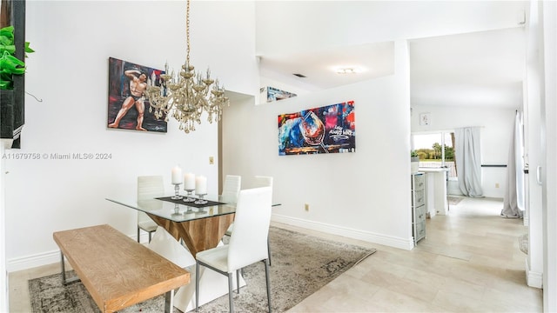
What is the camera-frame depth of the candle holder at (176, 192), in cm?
283.8
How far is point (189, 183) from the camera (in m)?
2.637
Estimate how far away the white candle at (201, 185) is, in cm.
261.1
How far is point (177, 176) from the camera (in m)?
2.709
